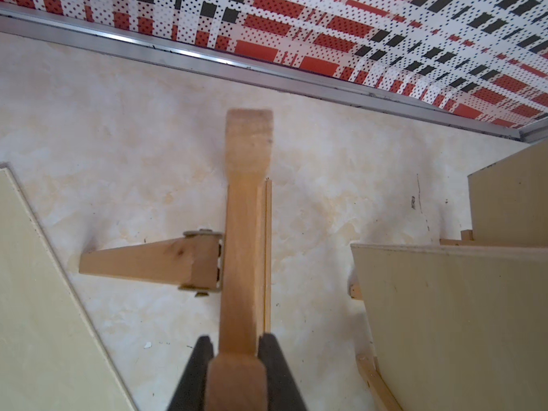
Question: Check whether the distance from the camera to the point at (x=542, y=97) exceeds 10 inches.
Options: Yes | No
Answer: Yes

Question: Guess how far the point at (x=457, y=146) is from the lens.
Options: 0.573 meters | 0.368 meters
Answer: 0.573 meters

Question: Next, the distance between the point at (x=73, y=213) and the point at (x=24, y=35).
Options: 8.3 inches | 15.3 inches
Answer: 8.3 inches

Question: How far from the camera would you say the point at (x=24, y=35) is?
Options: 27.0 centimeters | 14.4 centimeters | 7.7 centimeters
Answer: 27.0 centimeters

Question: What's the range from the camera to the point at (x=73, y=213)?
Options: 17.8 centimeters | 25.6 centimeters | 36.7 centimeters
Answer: 25.6 centimeters

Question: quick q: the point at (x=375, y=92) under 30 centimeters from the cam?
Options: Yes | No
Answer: No

